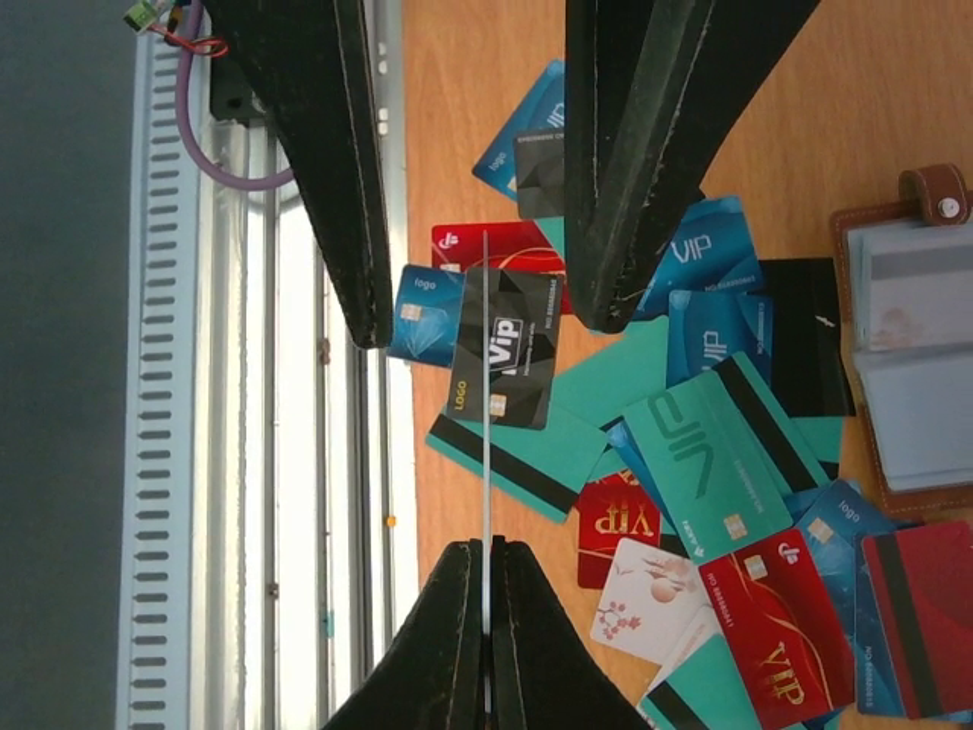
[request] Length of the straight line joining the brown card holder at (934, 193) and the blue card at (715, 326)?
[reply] 4.6 inches.
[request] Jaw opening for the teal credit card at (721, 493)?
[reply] 2.2 inches.
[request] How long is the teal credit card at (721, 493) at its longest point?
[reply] 3.3 inches.
